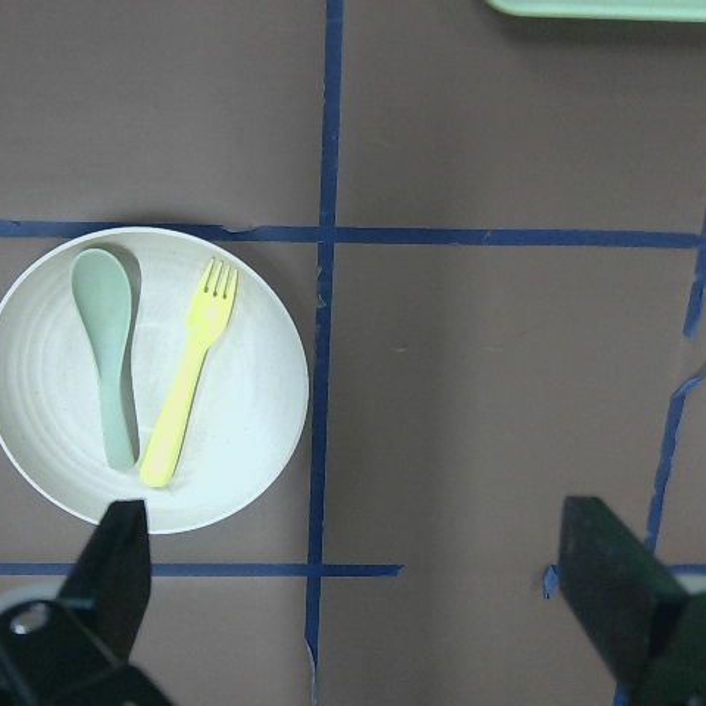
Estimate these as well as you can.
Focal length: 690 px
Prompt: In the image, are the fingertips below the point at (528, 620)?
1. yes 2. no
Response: 2

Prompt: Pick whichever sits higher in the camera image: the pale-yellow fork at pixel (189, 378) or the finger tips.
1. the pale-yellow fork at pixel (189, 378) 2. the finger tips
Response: 1

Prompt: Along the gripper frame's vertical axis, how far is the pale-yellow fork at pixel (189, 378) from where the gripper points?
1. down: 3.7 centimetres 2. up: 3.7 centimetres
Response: 1

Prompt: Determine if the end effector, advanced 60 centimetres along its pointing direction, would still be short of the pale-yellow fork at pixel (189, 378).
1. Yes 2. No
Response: 2

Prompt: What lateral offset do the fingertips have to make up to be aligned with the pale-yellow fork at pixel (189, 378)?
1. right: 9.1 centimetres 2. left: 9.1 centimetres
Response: 2

